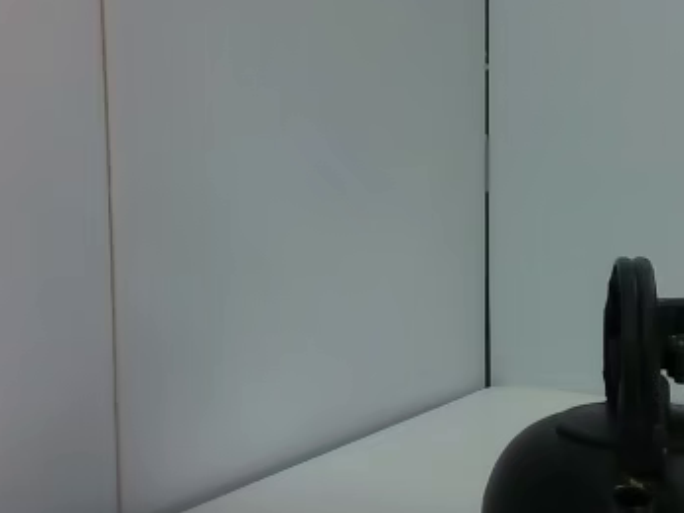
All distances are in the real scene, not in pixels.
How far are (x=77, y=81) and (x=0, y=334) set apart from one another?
5.24 inches

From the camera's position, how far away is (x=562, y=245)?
0.938 meters

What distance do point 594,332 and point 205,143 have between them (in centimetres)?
38.6

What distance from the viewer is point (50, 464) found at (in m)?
0.614

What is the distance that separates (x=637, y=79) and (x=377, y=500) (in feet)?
1.276

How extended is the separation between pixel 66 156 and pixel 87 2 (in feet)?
0.261

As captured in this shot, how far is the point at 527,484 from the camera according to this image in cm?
46.6

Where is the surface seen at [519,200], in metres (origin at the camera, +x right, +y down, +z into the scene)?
(0.141, -0.045, 0.953)

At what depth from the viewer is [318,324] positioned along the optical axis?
79.0cm

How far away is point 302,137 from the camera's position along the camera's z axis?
764mm

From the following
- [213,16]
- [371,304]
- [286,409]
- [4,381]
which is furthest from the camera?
[371,304]

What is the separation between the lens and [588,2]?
2.967 ft

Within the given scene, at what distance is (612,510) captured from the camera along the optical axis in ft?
1.459

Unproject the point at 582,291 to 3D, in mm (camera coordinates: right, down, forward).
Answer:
(187, 27, 934)

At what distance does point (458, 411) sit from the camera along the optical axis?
904 millimetres

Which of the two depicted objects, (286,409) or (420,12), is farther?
(420,12)

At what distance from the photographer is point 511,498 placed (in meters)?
0.470

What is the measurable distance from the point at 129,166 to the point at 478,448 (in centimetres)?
31.3

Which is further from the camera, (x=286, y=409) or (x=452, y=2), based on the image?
(x=452, y=2)

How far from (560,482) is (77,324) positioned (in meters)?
0.280

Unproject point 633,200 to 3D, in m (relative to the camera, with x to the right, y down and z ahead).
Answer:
(0.220, -0.042, 0.904)

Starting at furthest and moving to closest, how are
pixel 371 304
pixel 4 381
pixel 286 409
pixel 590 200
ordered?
pixel 590 200
pixel 371 304
pixel 286 409
pixel 4 381

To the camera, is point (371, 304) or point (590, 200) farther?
point (590, 200)
